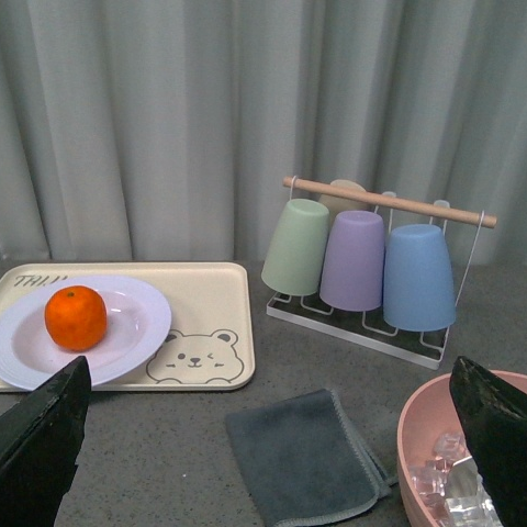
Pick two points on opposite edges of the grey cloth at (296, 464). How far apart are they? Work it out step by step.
Actual size ≈ 12.4 cm
Edges: (243, 479), (366, 445)
Size in pixels = sqrt((366 - 243)^2 + (479 - 445)^2) = 128 px
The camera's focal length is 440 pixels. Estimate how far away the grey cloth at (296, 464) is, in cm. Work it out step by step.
Depth = focal length * actual size / size in pixels = 440 * 12.4 / 128 = 42.6 cm
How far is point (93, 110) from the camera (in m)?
0.617
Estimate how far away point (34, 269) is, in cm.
72.6
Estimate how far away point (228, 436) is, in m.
0.440
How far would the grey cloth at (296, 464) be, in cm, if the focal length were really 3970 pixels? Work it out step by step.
Depth = focal length * actual size / size in pixels = 3970 * 12.4 / 128 = 384.6 cm
